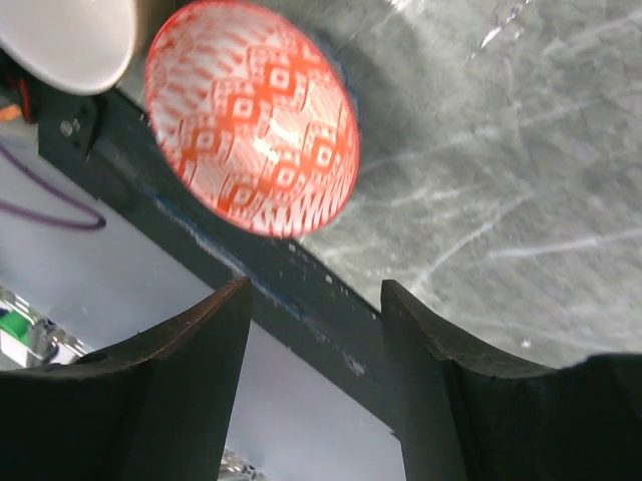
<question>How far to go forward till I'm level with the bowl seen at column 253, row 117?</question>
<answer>Still 12.4 cm.</answer>
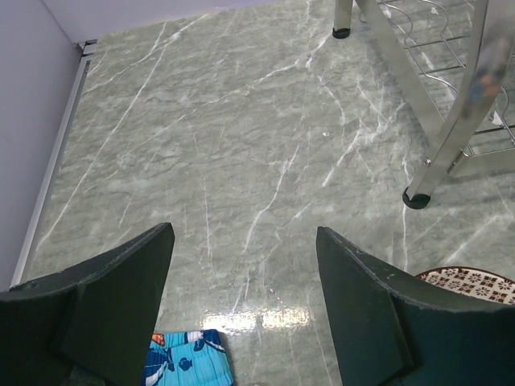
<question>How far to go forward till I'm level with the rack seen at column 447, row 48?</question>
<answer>Still 30.6 cm.</answer>
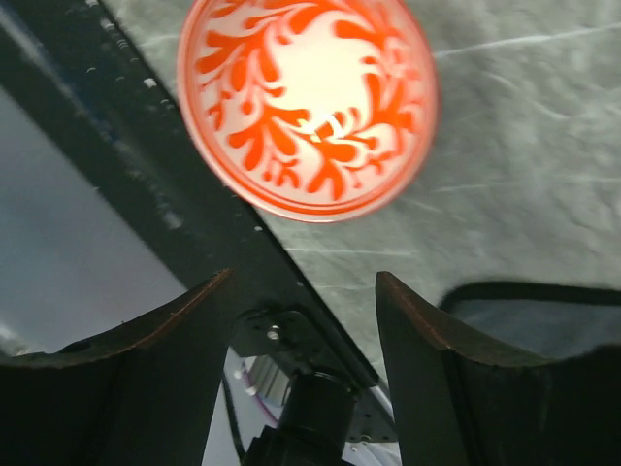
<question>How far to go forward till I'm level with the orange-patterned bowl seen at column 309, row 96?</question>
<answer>Still 10.4 cm.</answer>
